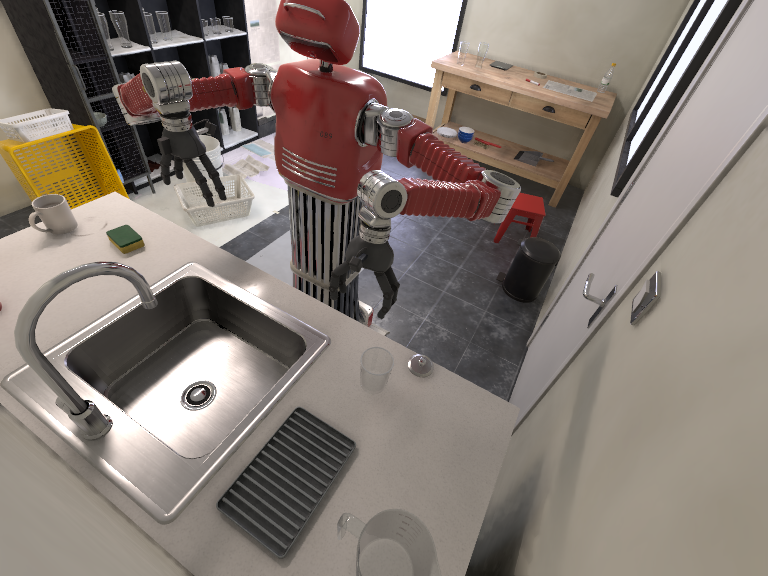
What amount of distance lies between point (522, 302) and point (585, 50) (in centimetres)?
233.9

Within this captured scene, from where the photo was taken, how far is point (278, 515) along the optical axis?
694mm

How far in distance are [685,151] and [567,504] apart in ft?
3.179

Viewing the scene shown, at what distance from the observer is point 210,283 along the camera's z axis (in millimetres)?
1091

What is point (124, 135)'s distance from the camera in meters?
2.571

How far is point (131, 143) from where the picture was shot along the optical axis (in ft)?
8.573

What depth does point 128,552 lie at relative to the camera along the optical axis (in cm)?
19.7

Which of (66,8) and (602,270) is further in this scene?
(66,8)

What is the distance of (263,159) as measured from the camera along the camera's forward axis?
3472 millimetres

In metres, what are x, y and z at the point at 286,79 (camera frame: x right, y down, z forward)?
(-0.280, -0.600, 1.087)

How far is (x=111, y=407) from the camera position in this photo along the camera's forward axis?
803 mm

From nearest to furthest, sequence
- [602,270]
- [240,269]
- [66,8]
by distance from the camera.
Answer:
[240,269] < [602,270] < [66,8]

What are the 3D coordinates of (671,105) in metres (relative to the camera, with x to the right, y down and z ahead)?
(1.072, -0.681, 1.410)

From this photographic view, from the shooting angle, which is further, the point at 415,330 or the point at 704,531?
the point at 415,330

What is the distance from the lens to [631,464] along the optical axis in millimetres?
524

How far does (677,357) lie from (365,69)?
4502 mm

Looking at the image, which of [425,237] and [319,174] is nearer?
[319,174]

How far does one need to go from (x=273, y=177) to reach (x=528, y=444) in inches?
115.08

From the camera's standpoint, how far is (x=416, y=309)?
236.8cm

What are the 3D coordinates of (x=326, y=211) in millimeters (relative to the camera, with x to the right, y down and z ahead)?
(-192, -255, 1260)

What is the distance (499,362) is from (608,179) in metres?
1.330

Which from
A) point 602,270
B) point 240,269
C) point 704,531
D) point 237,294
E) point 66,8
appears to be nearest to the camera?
point 704,531

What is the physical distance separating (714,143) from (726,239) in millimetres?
424
